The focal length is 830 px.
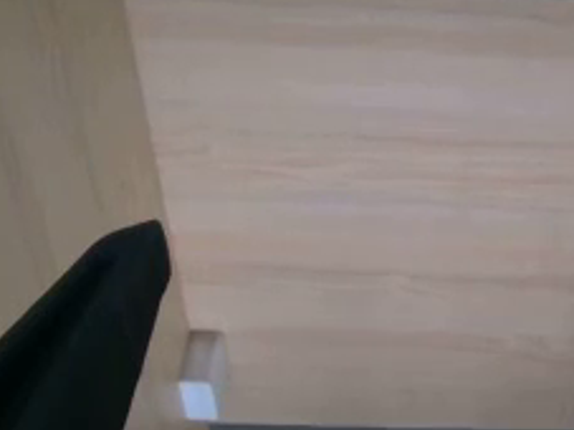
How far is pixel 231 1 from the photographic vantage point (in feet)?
2.319

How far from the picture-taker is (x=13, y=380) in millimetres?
101

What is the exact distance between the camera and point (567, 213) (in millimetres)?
836

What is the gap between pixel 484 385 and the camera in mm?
1045

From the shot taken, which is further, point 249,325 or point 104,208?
point 249,325

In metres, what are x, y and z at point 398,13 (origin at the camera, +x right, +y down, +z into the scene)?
(0.093, -0.164, 0.703)

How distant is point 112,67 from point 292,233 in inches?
10.63

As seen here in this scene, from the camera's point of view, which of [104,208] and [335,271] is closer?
[104,208]

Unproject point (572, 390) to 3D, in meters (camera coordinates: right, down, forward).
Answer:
(0.373, 0.233, 1.044)

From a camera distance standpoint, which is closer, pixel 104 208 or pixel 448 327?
pixel 104 208

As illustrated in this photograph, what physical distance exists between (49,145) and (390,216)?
1.264ft

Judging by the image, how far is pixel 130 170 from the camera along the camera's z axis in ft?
2.433

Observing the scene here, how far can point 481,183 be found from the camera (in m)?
0.819

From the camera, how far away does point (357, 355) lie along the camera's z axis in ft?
3.338

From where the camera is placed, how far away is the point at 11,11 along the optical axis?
20.40 inches

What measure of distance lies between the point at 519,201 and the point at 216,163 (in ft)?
0.990

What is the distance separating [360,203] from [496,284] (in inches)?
7.72

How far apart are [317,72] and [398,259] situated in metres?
0.246

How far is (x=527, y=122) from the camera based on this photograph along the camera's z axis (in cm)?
76.5

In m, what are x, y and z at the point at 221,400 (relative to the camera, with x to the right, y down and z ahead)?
(-0.077, 0.227, 1.019)

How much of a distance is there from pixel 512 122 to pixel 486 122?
0.024m
